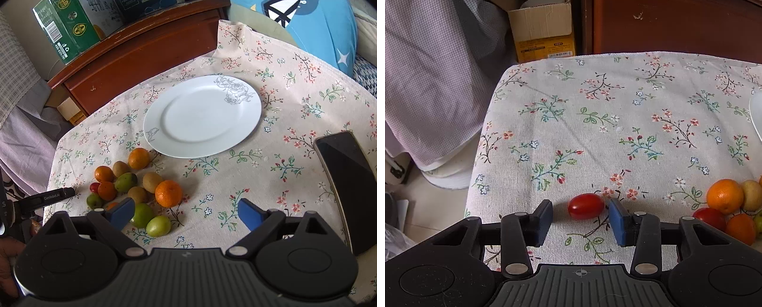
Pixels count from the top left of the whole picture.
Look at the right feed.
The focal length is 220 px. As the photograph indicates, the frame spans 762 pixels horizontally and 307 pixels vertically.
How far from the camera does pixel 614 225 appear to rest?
0.408 ft

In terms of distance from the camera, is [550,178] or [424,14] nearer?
[550,178]

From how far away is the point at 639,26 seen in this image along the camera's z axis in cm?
27.6

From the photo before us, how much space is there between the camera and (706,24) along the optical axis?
259mm

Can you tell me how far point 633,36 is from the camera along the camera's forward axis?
0.291m

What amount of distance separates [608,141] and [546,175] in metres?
0.069

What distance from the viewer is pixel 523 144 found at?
8.38 inches

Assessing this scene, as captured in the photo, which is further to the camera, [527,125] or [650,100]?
[650,100]

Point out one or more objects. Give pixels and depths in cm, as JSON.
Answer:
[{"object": "small red oval tomato", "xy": [586, 206], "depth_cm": 15.7}]

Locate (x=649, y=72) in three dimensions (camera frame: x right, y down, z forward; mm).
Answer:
(106, -115, 286)

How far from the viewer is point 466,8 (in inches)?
11.66

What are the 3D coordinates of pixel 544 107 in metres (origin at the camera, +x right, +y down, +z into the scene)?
(-0.033, -0.052, 0.247)

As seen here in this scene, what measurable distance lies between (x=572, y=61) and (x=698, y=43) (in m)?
0.214

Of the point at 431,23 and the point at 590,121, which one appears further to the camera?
the point at 431,23

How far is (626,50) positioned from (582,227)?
27.2 centimetres

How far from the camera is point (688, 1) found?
233 millimetres

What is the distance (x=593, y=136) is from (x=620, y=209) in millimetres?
108

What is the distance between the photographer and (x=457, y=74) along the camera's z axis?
1.178 feet
